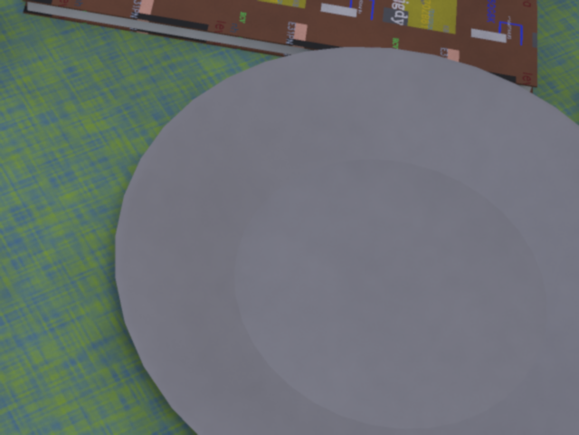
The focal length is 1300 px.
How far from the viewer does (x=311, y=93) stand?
0.592 meters

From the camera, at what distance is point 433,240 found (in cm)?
56.8

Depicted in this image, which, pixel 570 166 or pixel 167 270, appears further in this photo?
pixel 570 166

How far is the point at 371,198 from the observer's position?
0.577 metres

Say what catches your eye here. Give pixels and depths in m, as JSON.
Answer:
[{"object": "plate", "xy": [358, 252], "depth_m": 0.560}]

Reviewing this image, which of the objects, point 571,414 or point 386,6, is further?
point 386,6

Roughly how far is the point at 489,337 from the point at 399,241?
58 millimetres

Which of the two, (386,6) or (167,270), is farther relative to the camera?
(386,6)

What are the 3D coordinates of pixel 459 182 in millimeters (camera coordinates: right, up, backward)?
(77, 16, -589)

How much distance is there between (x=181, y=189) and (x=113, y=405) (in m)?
0.099

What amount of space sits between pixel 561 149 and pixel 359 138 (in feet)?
0.299

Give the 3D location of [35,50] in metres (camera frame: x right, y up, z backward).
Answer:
(-0.119, 0.078, -0.609)

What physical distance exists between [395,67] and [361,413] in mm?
172

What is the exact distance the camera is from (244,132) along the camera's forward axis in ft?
1.891

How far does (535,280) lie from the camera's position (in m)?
0.562

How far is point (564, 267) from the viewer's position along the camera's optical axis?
0.564 m

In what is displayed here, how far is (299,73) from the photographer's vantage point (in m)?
0.592

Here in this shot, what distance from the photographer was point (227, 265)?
0.546 m
